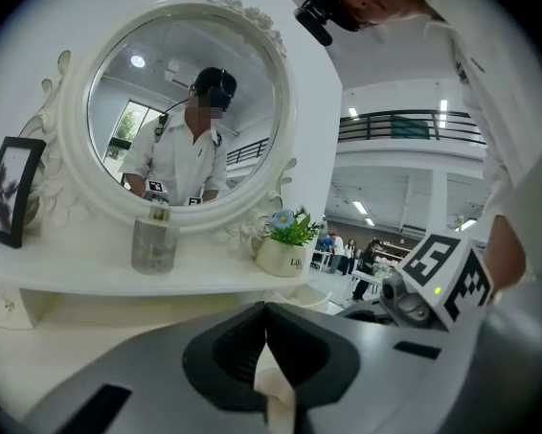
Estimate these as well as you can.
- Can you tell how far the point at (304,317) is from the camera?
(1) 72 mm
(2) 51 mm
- (1) 72 mm
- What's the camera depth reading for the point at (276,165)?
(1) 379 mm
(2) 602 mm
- (1) 379 mm
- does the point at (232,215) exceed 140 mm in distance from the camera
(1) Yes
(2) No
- (1) Yes
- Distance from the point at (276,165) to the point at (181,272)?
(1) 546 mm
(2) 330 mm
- (2) 330 mm
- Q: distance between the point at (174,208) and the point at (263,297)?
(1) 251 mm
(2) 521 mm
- (1) 251 mm
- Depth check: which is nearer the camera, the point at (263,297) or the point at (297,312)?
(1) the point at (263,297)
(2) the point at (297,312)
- (2) the point at (297,312)
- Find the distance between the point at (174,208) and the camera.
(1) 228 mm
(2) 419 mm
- (1) 228 mm
